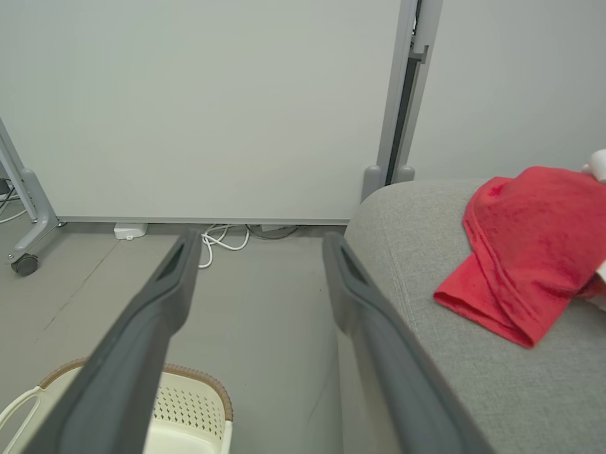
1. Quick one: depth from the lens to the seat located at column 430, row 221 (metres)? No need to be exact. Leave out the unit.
0.38
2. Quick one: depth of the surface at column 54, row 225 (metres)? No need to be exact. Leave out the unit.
0.86
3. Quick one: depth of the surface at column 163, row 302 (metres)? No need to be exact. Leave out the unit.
0.07
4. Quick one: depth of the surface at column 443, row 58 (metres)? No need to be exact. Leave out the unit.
0.63
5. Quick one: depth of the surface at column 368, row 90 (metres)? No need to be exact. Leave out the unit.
0.67
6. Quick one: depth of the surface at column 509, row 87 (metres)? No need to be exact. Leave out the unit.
0.66
